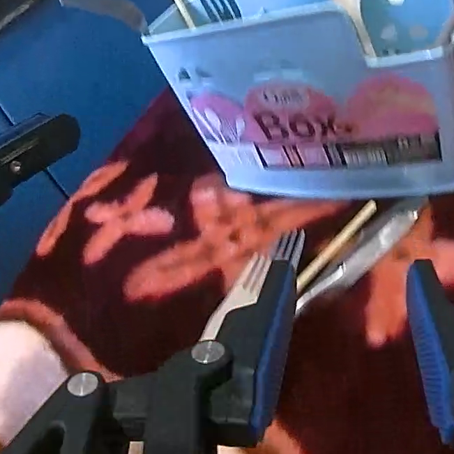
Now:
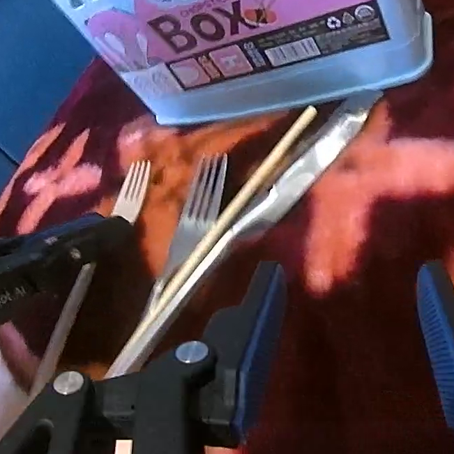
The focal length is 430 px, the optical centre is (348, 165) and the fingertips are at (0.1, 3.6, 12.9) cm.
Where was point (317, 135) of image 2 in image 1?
[377, 227]
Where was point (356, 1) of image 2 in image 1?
[424, 131]
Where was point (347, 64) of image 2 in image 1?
[405, 173]
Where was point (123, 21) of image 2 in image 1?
[227, 105]
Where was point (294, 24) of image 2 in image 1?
[372, 139]
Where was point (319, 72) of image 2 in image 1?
[382, 175]
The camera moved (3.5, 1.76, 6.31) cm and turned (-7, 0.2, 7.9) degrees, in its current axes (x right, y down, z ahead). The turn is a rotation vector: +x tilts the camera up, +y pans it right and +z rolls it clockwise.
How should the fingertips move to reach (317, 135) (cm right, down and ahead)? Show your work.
In image 1: (377, 227)
Lens distortion: small
Without the rotation = (377, 227) rotated by (7, -0.2, -7.9) degrees = (380, 170)
Parallax in x = 380 - 317 = 63 px
Pixels from centre = 380 - 348 = 32 px
Depth = (focal length * move right - pixels from centre * move ahead) / parallax = (430 * 3.5 - 32 * 6.31) / 63 = (1505 - 201.92) / 63 = 1303.08 / 63 = 20.7 cm
Right of the camera = (x - centre x) * depth / focal length = (317 - 348) * 20.7 / 430 = -1.5 cm
Down from the camera = (y - centre y) * depth / focal length = (135 - 165) * 20.7 / 430 = -1.4 cm
From the fingertips = (right, down, depth) - fingertips = (-1.5, -1.4, 20.7) - (0.1, 3.6, 12.9) = (-1.6, -5.0, 7.8) cm
Would closing now pinch that exact spot? no
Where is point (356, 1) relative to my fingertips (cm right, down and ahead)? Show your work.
In image 1: (424, 131)
Lens distortion: too large to triangulate
Estimated depth ≈ 18.2 cm
Right of the camera ≈ 0.4 cm
Down from the camera ≈ -7.3 cm
From the fingertips = (right, down, depth) - fingertips = (0.4, -7.3, 18.2) - (0.1, 3.6, 12.9) = (0.3, -10.9, 5.3) cm
Would closing now pinch that exact spot? no
